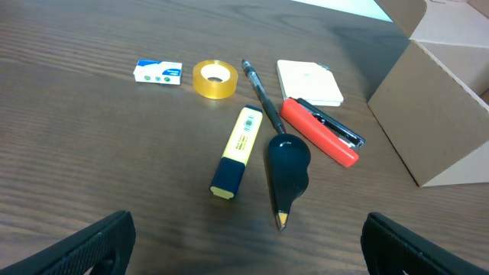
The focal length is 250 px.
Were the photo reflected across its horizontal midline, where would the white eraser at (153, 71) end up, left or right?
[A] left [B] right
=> A
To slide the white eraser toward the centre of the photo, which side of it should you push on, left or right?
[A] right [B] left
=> B
